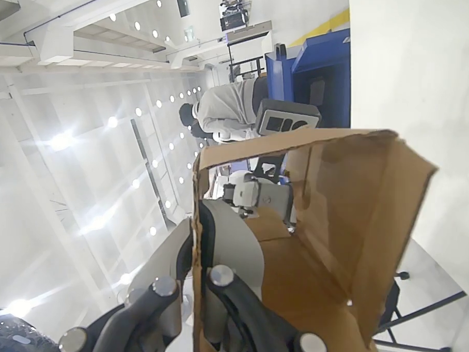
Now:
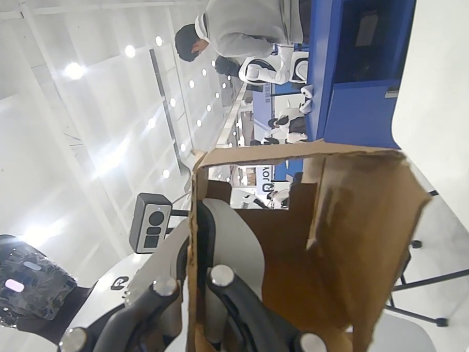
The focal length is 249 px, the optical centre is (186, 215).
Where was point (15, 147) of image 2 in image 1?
[1, 215]
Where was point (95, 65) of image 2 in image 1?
[80, 136]
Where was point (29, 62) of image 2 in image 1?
[17, 136]
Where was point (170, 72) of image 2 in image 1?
[151, 137]
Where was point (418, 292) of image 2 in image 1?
[415, 323]
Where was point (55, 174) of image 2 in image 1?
[41, 240]
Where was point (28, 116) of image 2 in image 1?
[14, 185]
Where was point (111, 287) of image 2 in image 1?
out of view
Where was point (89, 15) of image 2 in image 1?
[73, 94]
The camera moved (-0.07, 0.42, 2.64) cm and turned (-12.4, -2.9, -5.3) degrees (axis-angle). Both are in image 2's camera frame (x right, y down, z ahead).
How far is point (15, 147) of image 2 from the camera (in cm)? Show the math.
In image 1: (1, 215)
Lens distortion: too large to triangulate
Estimated depth ≈ 342.4 cm
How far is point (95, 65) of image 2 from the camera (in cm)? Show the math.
In image 1: (80, 136)
Lens distortion: small
With the camera's turn undone = (80, 136) rotated by (12.4, 2.9, 5.3) degrees = (95, 64)
Disparity in y = 64 − 65 = -1 px, too small to triangulate
Estimated depth ≈ 438.7 cm
